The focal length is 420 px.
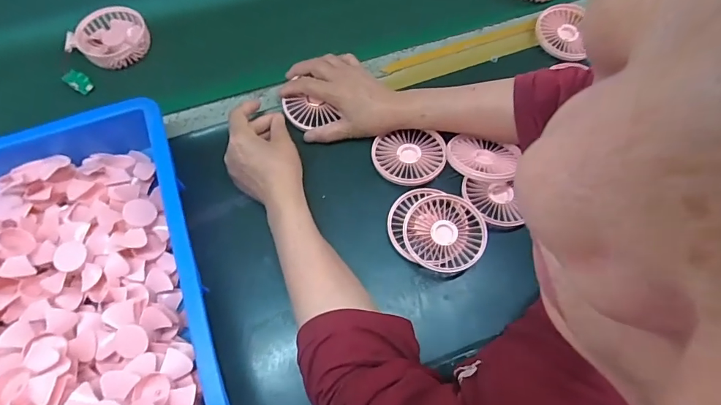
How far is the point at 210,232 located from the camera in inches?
18.62

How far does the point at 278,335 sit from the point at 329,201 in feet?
0.522

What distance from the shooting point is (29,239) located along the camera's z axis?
1.403 feet

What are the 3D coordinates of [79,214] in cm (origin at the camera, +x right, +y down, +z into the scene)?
(-29.4, 1.3, 44.2)

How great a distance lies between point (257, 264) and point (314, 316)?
110 millimetres

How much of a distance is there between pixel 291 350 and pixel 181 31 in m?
0.463

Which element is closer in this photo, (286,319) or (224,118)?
(286,319)

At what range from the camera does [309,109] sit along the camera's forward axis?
52.7 centimetres

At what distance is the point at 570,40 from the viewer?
1.896ft

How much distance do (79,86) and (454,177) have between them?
495 millimetres

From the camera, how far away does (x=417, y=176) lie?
1.623 feet

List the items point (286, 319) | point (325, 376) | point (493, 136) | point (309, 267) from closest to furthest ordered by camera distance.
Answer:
point (325, 376) < point (309, 267) < point (286, 319) < point (493, 136)

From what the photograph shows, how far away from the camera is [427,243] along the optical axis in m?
0.466

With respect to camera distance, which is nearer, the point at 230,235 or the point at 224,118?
the point at 230,235

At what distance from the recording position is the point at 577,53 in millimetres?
564

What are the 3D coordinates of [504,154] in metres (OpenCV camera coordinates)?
(0.172, -0.057, 0.505)

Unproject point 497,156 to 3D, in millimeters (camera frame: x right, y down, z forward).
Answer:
(162, -54, 498)

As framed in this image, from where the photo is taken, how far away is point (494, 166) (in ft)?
1.583

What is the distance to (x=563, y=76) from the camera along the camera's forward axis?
0.440 metres

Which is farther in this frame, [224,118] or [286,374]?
[224,118]

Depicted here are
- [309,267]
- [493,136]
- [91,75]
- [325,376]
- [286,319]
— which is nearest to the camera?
[325,376]

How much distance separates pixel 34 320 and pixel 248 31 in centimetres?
44.2

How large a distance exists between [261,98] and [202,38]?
0.147 m
